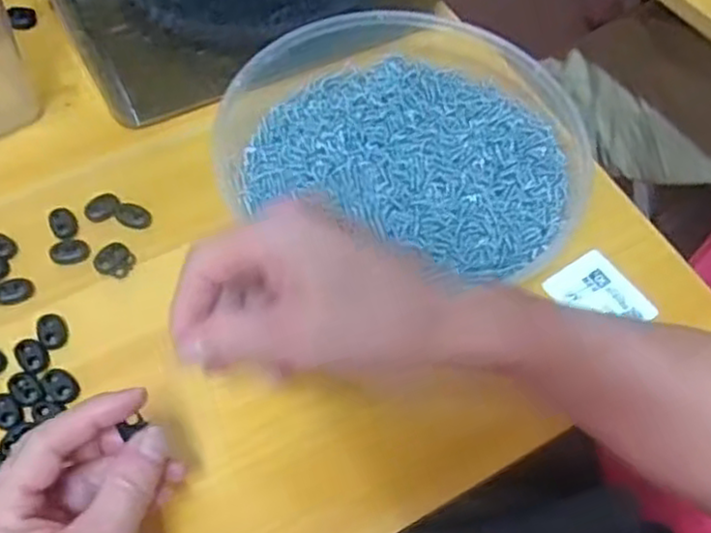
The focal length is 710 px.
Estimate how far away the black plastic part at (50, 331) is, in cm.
39.8
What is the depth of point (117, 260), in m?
0.423
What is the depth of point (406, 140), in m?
0.443
